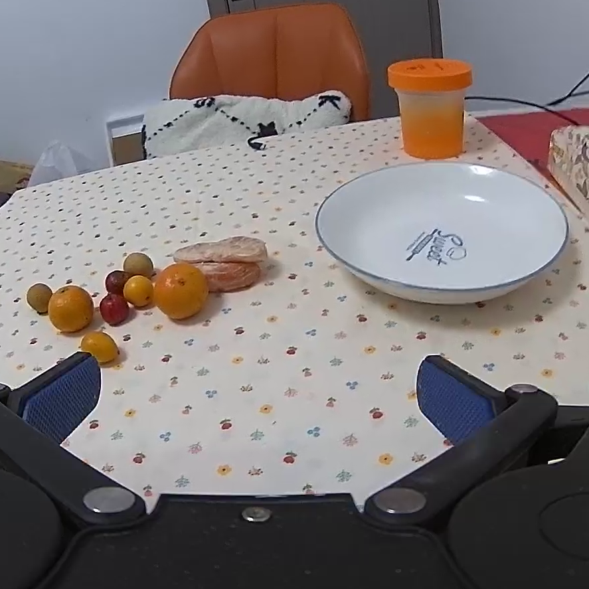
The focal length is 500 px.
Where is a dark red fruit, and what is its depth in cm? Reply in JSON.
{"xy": [114, 308], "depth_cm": 37.4}
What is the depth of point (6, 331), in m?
0.391
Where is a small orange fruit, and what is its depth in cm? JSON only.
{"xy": [180, 290], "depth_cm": 35.6}
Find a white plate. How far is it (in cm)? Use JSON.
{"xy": [431, 233], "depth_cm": 40.7}
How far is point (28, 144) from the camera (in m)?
1.859
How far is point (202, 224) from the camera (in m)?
0.504
